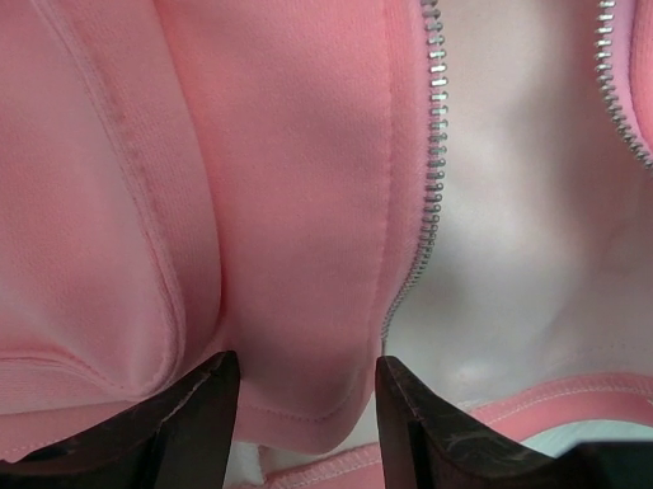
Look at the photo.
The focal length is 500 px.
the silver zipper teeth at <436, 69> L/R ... right
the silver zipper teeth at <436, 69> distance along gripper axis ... 2.1 cm
